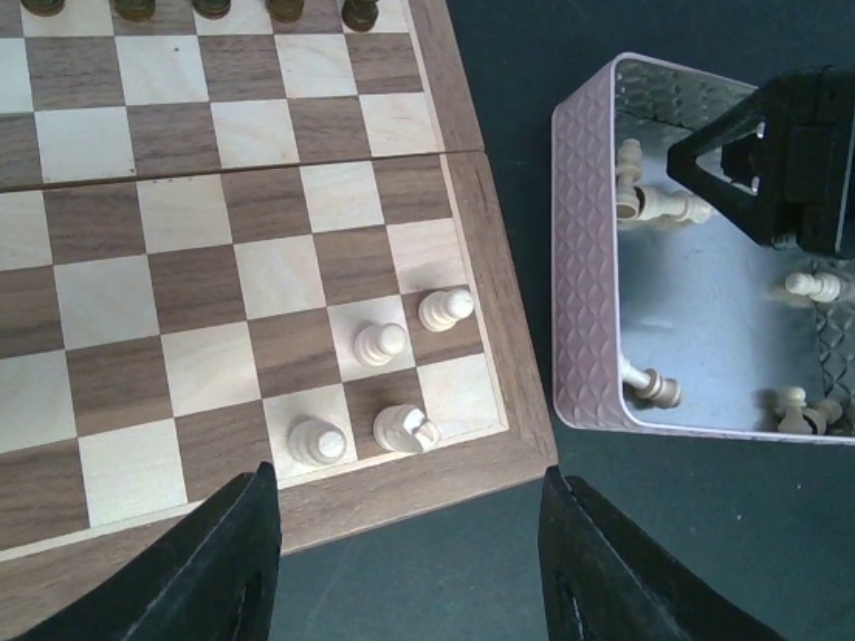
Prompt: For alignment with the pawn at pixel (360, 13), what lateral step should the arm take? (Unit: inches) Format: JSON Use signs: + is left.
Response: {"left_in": 0.9}

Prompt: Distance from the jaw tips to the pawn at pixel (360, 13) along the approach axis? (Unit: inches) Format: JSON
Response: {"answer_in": 8.3}

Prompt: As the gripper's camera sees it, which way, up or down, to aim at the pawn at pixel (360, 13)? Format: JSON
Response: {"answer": "up"}

